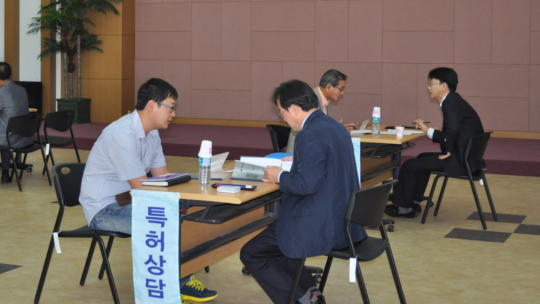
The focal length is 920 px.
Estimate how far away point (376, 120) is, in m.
7.926
